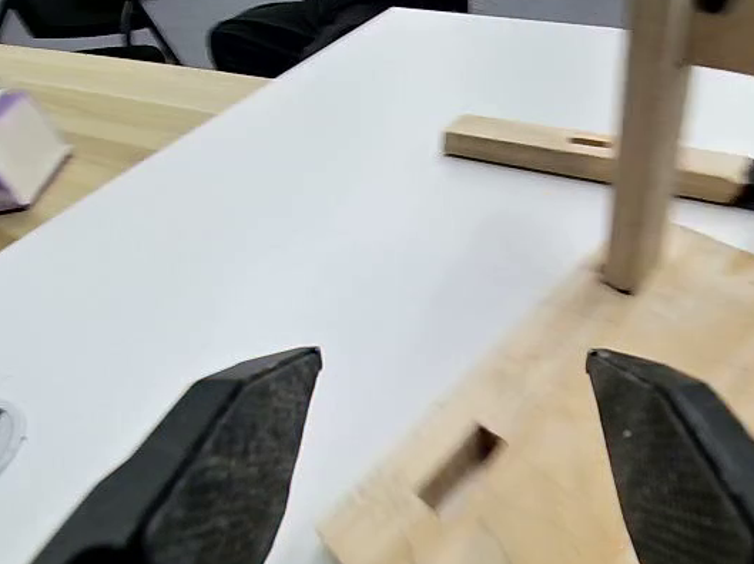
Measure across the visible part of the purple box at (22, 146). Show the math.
Actual size ≈ 9.5 cm
Edges: (22, 94), (22, 210)
Apparent size = 210 - 94 = 116 px
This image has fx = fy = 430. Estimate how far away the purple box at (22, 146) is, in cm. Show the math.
Depth = focal length * actual size / apparent size = 430 * 9.5 / 116 = 35.2 cm
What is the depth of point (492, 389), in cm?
18.0
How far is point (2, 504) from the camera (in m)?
0.18
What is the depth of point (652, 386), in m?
0.07
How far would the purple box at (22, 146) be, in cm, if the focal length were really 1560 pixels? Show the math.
Depth = focal length * actual size / apparent size = 1560 * 9.5 / 116 = 127.8 cm
